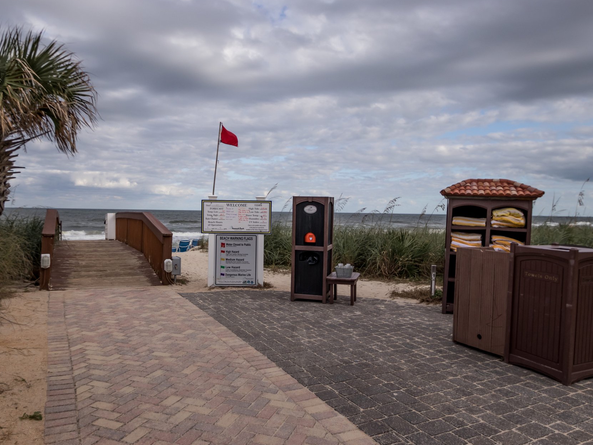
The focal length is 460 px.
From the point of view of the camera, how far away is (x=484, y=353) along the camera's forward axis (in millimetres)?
5352

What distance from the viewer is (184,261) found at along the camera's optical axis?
1435 cm

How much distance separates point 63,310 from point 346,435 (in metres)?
5.43

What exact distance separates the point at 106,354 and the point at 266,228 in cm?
479

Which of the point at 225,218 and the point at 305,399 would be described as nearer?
the point at 305,399

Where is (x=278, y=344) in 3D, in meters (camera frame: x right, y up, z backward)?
(-0.22, -1.45, -5.48)

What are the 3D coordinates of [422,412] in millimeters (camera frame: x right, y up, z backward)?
(993, -1495, -3676)

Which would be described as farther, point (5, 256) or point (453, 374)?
point (5, 256)

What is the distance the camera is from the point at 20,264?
8.26 meters

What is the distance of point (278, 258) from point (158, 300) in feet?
17.9

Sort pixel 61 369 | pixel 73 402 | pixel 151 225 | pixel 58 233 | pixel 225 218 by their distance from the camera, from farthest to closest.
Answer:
pixel 58 233 → pixel 151 225 → pixel 225 218 → pixel 61 369 → pixel 73 402

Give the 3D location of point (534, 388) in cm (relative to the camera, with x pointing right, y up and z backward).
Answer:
(217, -152, -430)

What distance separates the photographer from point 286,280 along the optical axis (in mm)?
10729

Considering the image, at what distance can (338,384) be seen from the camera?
424cm

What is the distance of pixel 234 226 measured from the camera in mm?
9203

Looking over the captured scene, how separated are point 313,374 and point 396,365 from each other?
2.98 feet

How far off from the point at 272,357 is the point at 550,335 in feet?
9.09

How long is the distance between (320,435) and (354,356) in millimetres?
1836

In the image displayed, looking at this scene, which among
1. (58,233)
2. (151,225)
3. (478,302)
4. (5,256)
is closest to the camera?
(478,302)

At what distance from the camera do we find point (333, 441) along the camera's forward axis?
3.20 m

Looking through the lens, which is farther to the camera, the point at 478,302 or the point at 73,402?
the point at 478,302

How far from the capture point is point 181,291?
8.90 m

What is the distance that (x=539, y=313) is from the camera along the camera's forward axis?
4636 mm
